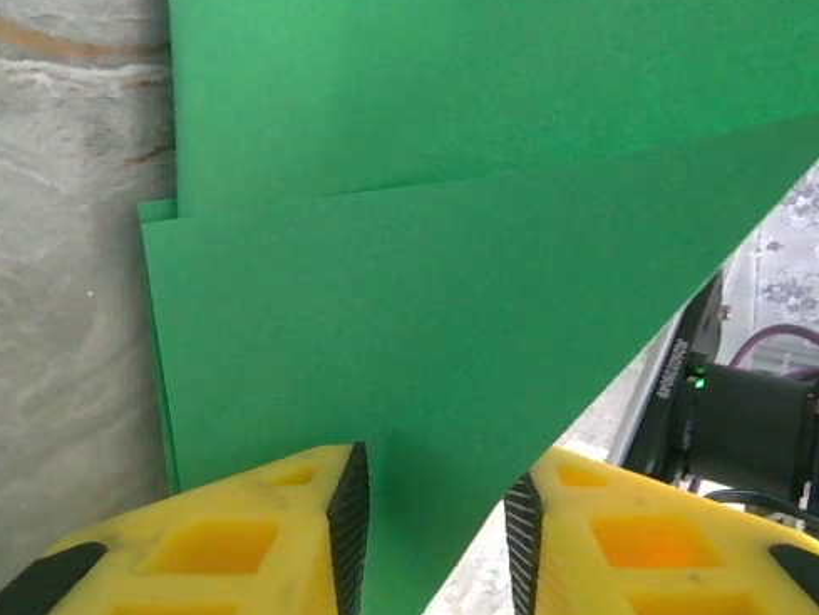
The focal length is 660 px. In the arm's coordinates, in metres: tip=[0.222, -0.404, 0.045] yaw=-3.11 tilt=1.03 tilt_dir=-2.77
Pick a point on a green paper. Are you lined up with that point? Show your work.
Green paper: at (409, 5)
Spot straight below the gripper: (283, 428)
Error right in the picture ≈ -0.009 m (as if seen from straight overhead; perspective puts the point's pixel right of the landing spot)
Error up in the picture ≈ 0.062 m
Picture right, in the arm's axes = (cos(yaw), sin(yaw)) = (cos(-3.11), sin(-3.11)) = (-1.000, -0.032)
Picture up, in the arm's axes = (-sin(yaw), cos(yaw)) = (0.032, -1.000)
Move = error right × picture right + error up × picture up = -0.009 × (-1.000, -0.032) + 0.062 × (0.032, -1.000) = (0.011, -0.062) m
Goal = tip + move = (0.222, -0.404) + (0.011, -0.062) = (0.233, -0.466) m
Length of the move = √(0.011² + (-0.062)²) = 0.063 m
Lined up (within 0.02 m)? 0.063 ≥ 0.02, so no
